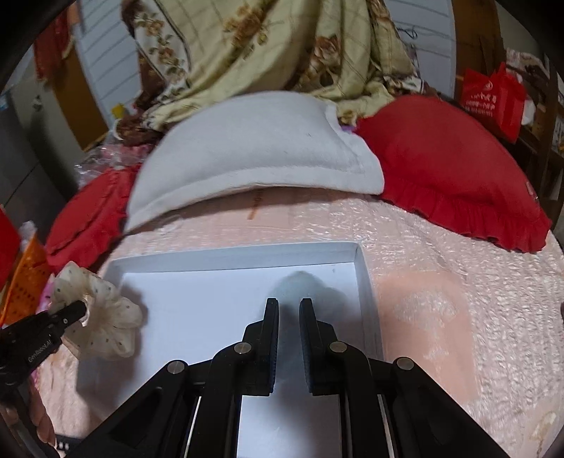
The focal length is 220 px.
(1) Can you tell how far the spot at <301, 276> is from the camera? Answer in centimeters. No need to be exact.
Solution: The distance from the camera to the spot at <301, 276> is 22 centimeters.
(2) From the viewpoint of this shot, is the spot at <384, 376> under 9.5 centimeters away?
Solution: Yes
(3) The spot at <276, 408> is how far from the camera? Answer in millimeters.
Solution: The camera is separated from the spot at <276, 408> by 147 millimeters.
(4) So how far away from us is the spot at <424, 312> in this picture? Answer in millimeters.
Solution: From where the picture was taken, the spot at <424, 312> is about 168 millimeters away.
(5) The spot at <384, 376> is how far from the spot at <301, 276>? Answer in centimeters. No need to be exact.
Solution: The vector from the spot at <301, 276> to the spot at <384, 376> has a length of 16 centimeters.
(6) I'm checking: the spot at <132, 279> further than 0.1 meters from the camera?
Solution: Yes
